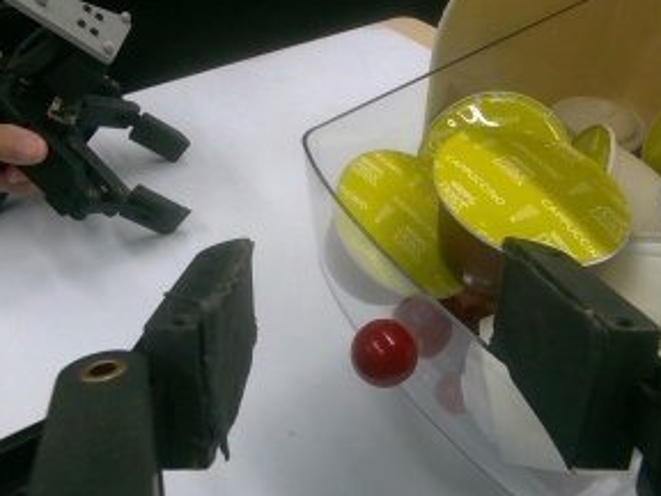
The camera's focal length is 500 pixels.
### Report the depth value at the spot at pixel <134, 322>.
~0.284 meters

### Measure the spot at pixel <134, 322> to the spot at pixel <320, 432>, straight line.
~0.123 meters

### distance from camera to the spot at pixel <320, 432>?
~0.244 meters

